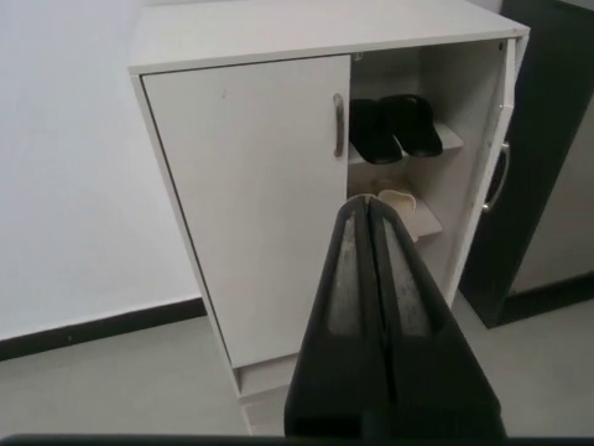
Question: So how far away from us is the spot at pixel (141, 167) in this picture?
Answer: About 86.1 cm.

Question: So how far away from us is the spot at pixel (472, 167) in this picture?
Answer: About 70.9 cm.

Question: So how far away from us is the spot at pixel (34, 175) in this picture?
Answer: About 82.9 cm.

